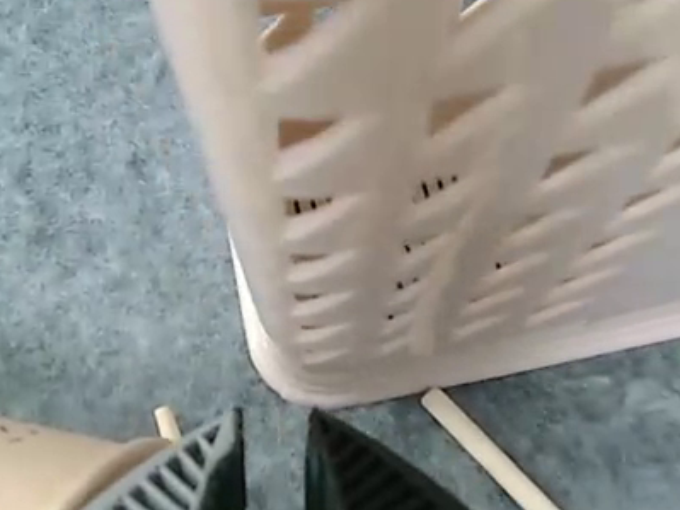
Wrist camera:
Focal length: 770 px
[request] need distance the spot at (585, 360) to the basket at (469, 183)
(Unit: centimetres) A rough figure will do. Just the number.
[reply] 11
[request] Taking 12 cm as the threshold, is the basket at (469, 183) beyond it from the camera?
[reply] no
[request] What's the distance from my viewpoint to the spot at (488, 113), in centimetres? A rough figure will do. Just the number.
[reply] 8
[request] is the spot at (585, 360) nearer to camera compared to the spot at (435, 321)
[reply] no
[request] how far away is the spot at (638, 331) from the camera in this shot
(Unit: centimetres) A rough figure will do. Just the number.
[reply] 18
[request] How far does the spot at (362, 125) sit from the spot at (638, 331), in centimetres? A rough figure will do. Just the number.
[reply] 13
